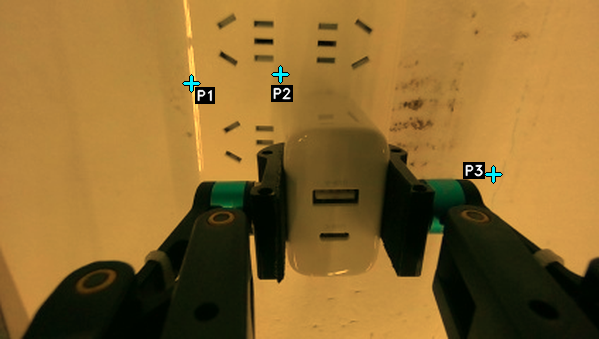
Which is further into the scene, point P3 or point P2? Of point P3 and point P2, the one sitting further away is point P3.
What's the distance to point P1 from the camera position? Point P1 appears at a camera distance of 6.0 inches.
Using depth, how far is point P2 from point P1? The vector from point P2 to point P1 has a length of 2.1 inches.
